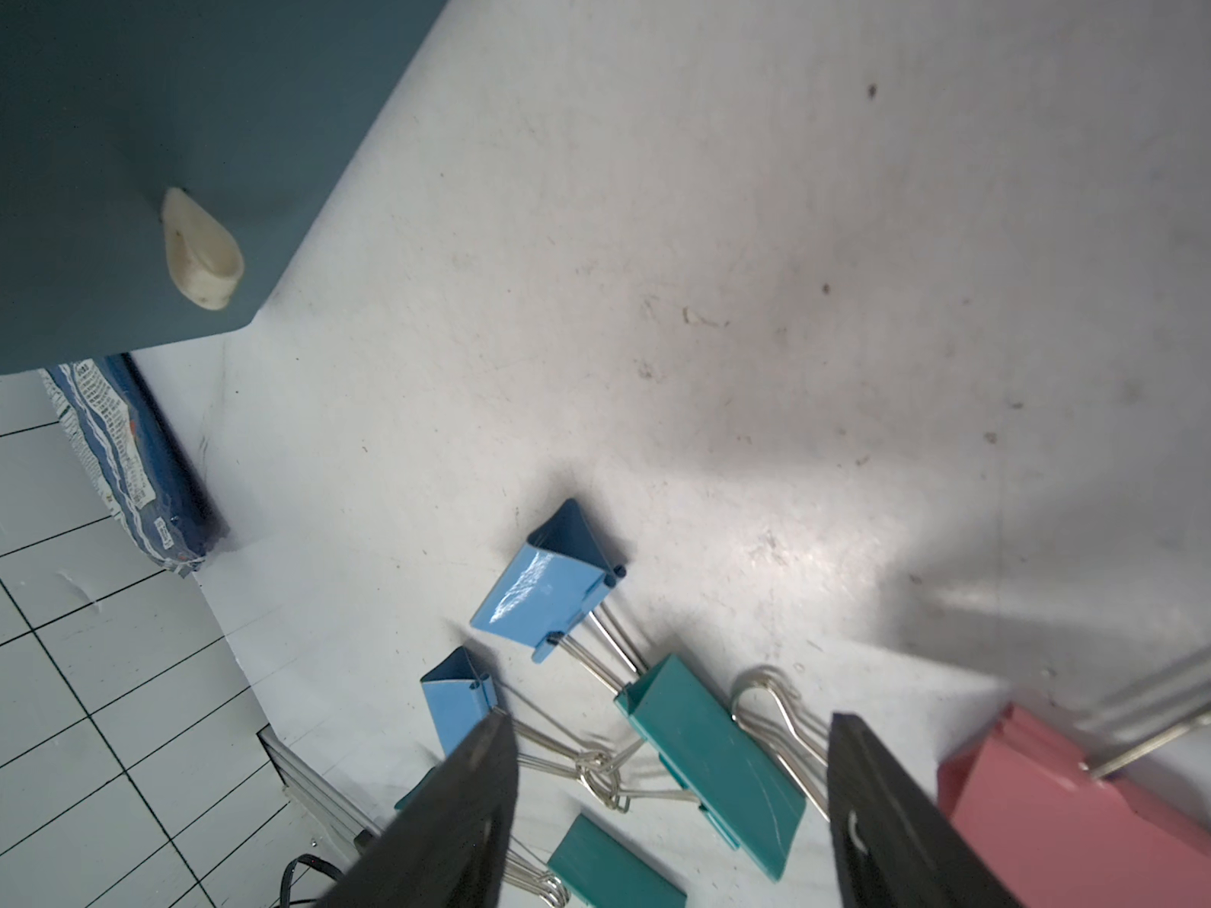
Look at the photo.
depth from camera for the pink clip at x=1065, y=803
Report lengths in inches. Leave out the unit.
3.4
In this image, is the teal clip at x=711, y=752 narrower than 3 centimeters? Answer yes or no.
yes
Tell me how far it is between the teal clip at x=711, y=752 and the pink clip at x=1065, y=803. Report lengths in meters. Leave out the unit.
0.071
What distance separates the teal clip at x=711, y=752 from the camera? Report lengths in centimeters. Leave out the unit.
12.6
